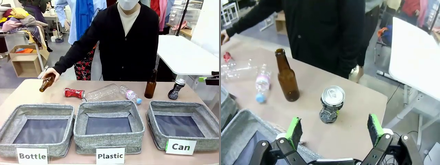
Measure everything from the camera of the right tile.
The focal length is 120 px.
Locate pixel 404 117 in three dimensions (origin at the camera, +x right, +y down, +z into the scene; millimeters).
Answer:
(930, 415, 1336)

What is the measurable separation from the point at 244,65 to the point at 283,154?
0.620m

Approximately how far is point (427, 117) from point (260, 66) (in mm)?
1859

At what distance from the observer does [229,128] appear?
0.251 metres

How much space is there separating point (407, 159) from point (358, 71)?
1.671m

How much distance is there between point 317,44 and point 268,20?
3639 millimetres

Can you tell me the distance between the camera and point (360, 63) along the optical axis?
153.6 centimetres

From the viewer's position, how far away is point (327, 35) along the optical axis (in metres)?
0.486

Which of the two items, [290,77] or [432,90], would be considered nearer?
[290,77]

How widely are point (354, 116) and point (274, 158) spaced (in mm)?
339

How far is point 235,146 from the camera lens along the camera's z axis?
0.276m

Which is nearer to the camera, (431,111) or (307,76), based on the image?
(307,76)

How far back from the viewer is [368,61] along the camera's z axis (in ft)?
6.704

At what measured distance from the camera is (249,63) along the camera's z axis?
1.759 ft

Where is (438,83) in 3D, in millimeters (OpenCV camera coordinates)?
(666, -8, 563)

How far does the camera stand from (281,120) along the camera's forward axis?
0.374 m

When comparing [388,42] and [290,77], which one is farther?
[388,42]

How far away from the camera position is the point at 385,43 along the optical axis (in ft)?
7.158

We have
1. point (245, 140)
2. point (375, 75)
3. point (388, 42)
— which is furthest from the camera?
point (388, 42)

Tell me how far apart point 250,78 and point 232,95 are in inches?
4.84

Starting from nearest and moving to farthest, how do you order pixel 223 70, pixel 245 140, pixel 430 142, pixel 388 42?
1. pixel 245 140
2. pixel 223 70
3. pixel 430 142
4. pixel 388 42

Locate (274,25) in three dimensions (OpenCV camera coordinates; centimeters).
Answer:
(-163.0, -170.4, 304.0)

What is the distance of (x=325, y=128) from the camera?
1.217 feet
